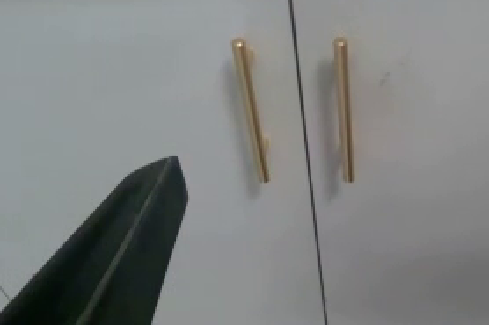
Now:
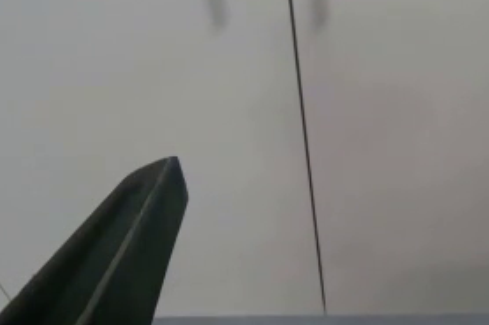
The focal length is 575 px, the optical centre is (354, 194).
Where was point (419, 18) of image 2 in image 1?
[411, 191]
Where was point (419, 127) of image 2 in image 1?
[412, 259]
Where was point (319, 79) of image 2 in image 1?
[331, 229]
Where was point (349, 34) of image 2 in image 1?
[356, 201]
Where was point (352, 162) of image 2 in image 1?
[357, 282]
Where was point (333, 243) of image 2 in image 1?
out of view
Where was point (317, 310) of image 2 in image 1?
out of view
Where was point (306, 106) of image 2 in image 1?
[321, 246]
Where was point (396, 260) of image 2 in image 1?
out of view
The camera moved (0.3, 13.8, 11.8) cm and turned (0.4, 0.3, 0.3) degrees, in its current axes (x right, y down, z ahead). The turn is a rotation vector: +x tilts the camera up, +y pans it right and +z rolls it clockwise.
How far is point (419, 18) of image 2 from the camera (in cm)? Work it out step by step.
In image 1: (411, 191)
Lens distortion: small
With the camera's turn undone = (411, 191) rotated by (-0.4, -0.3, -0.3) degrees = (408, 195)
Parallax in y = 195 − 18 = 177 px
Pixels from centre = 195 − 194 = 1 px
Depth = (focal length × move down − pixels from centre × move ahead) ÷ parallax = (575 × 13.8 − 1 × 11.8) ÷ 177 = (7935 − 11.8) ÷ 177 = 7923.2 ÷ 177 = 44.8 cm
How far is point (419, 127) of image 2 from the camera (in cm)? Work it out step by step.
In image 1: (412, 259)
Lens distortion: small
With the camera's turn undone = (412, 259) rotated by (-0.4, -0.3, -0.3) degrees = (409, 263)
Parallax in y = 263 − 127 = 136 px
Pixels from centre = 263 − 194 = 69 px
Depth = (focal length × move down − pixels from centre × move ahead) ÷ parallax = (575 × 13.8 − 69 × 11.8) ÷ 136 = (7935 − 814.2) ÷ 136 = 7120.8 ÷ 136 = 52.4 cm
